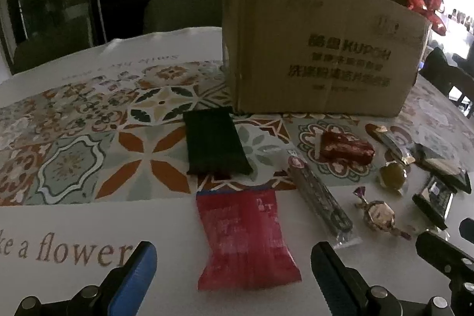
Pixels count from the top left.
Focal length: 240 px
what is distance of the patterned tile mat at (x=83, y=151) to the camera
Measure in inches. Answer: 8.3 inches
Could you figure out which of the wrapped candy and the red candy pack is farther away? Answer: the red candy pack
Before I do anything, I need to know how wide the dark green packet at (x=214, y=144) is. Measure in inches. Answer: 1.8 inches
Can you tell me which is farther away, the red packet at (x=244, y=236) or the long dark bar? Answer: the long dark bar
